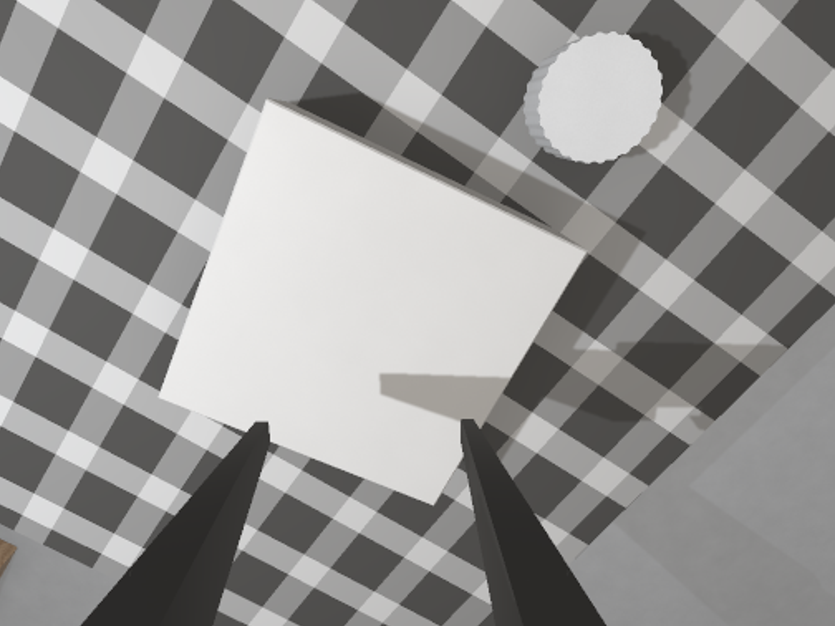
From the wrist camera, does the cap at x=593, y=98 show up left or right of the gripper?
Hmm, right.
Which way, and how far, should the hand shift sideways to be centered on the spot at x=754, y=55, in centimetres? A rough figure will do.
For the spot at x=754, y=55: 15 cm right.
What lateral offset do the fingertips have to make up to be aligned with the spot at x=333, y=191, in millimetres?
13 mm left, more or less.
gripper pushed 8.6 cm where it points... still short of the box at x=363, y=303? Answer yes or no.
No
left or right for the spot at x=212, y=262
Left, judging by the image.
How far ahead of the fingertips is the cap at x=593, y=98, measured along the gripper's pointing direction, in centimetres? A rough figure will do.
About 7 cm, forward only.
